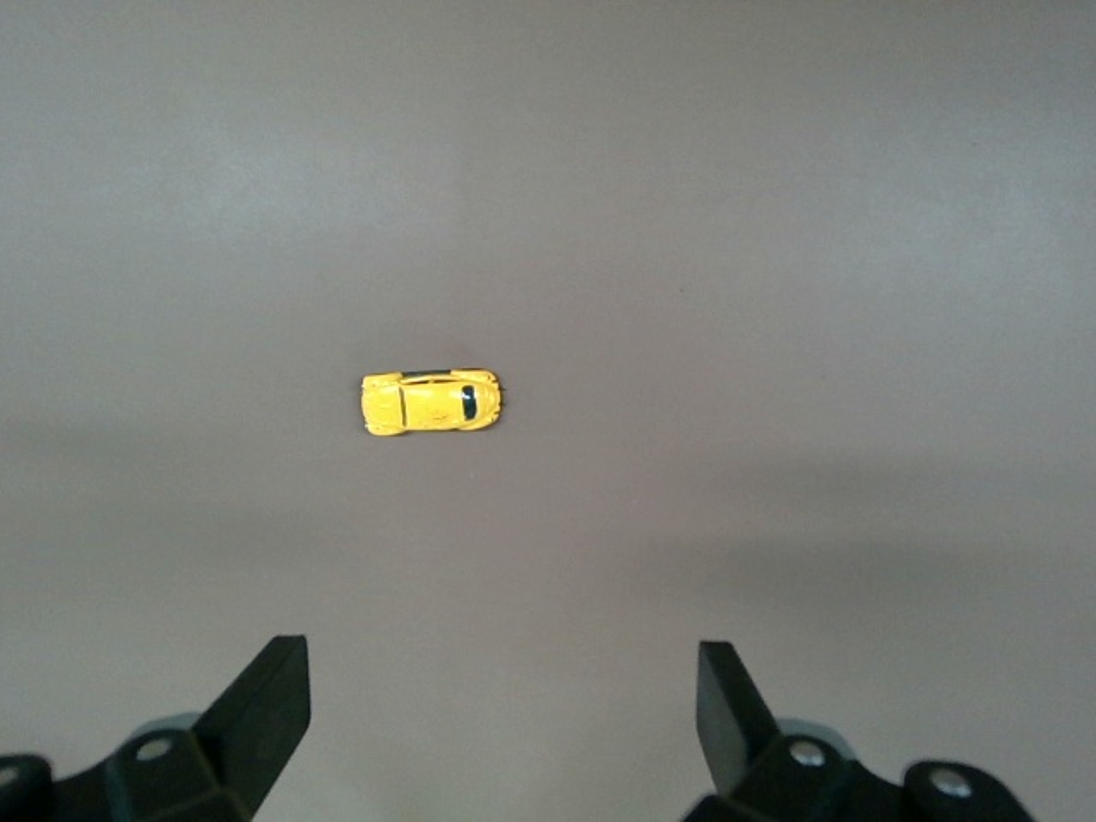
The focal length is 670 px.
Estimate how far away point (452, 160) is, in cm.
48.9
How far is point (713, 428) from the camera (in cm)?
51.7
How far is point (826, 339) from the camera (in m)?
0.501
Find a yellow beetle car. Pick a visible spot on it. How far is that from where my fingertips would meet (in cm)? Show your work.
Where the fingertips would meet: at (508, 654), depth ≈ 16.4 cm
Yellow beetle car: at (401, 401), depth ≈ 49.2 cm
Ahead = object depth − fingertip depth = 49.2 − 16.4 = 32.8 cm
Right of the fingertips ≈ -10.1 cm
Down from the fingertips ≈ -6.9 cm
Distance = √(ahead² + right² + down²) = √(32.8² + (-10.1)² + (-6.9)²) = 35.0 cm
